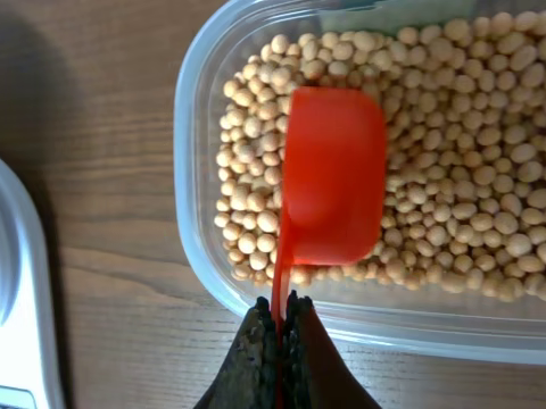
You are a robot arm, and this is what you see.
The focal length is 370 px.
How far is the surface at (132,270) from where the picture was taken in cm? Roughly is fine. Just the number. 22
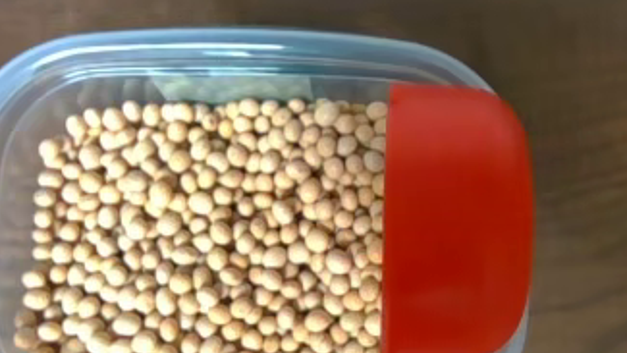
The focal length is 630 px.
How far is the surface at (539,24) from where the picture was taken in cm? Roughly is fine. Just the number. 25
